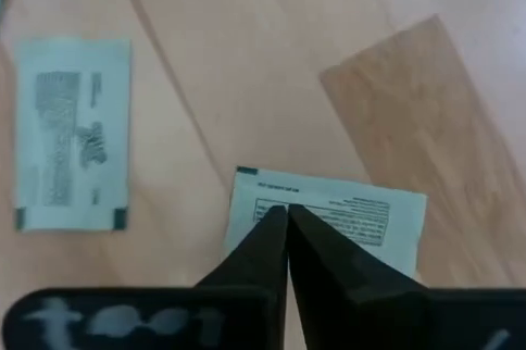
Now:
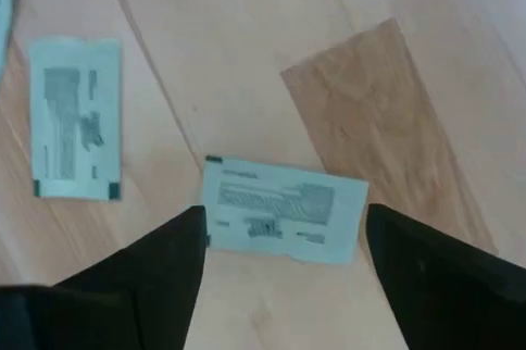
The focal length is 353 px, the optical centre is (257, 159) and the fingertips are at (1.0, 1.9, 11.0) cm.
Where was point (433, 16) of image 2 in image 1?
[478, 13]
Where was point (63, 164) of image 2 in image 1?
[56, 187]
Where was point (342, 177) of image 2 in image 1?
[397, 190]
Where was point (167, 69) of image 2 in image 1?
[186, 72]
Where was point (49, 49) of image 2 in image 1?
[43, 50]
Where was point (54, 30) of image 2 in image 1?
[50, 29]
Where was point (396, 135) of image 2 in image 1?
[450, 144]
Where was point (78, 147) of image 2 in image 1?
[75, 166]
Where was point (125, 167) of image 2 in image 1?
[134, 189]
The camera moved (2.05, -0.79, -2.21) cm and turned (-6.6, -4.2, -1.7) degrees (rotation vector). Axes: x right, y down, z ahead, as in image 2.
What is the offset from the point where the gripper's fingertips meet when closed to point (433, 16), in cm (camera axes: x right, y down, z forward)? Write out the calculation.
In image 1: (478, 13)
Lens distortion: small
Corrected for the turn = (478, 13) rotated by (6.6, 4.2, 1.7) degrees = (536, -39)
Shift in x = 536 − 433 = 103 px
Pixels from centre = 536 − 257 = 279 px
Depth = (focal length × move right − pixels from centre × move ahead) / shift = (353 × 2.05 − 279 × (-2.21)) / 103 = (723.65 − (-616.59)) / 103 = 1340.24 / 103 = 13.0 cm
Right of the camera = (x − centre x) × depth / focal length = (433 − 257) × 13.0 / 353 = 6.5 cm
Down from the camera = (y − centre y) × depth / focal length = (16 − 159) × 13.0 / 353 = -5.3 cm
From the fingertips = (right, down, depth) − fingertips = (6.5, -5.3, 13.0) − (1.0, 1.9, 11.0) = (5.5, -7.2, 2.0) cm
Between the fingers? no
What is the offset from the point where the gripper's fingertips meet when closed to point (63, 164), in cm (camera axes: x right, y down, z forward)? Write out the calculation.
In image 1: (56, 187)
Lens distortion: small
Corrected for the turn = (56, 187) rotated by (6.6, 4.2, 1.7) degrees = (89, 141)
Shift in x = 89 − 63 = 26 px
Pixels from centre = 89 − 257 = -168 px
Depth = (focal length × move right − pixels from centre × move ahead) / shift = (353 × 2.05 − (-168) × (-2.21)) / 26 = (723.65 − 371.28) / 26 = 352.37 / 26 = 13.6 cm
Right of the camera = (x − centre x) × depth / focal length = (63 − 257) × 13.6 / 353 = -7.5 cm
Down from the camera = (y − centre y) × depth / focal length = (164 − 159) × 13.6 / 353 = 0.2 cm
From the fingertips = (right, down, depth) − fingertips = (-7.5, 0.2, 13.6) − (1.0, 1.9, 11.0) = (-8.5, -1.7, 2.6) cm
Between the fingers? no
